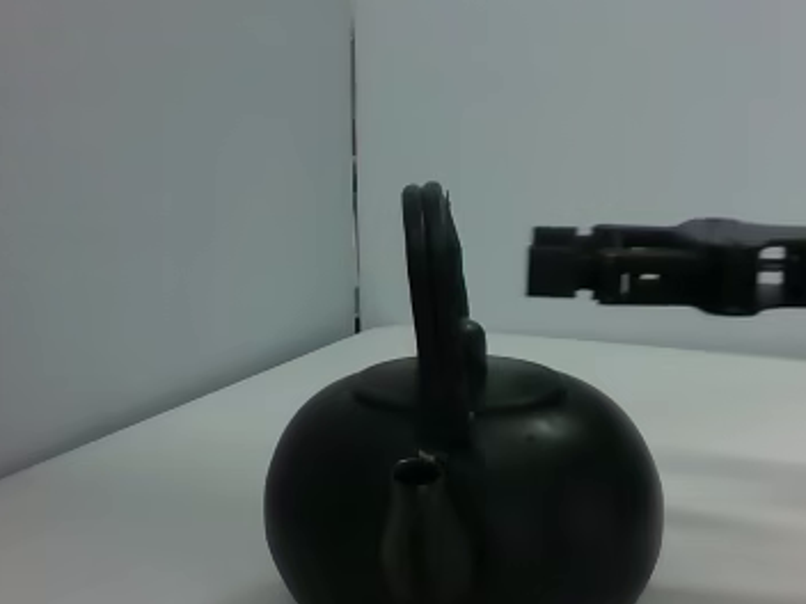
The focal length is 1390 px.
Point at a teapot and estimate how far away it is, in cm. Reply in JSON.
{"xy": [465, 497], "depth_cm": 41.9}
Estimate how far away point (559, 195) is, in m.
0.907
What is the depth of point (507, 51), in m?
0.903
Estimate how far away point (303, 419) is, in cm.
47.9
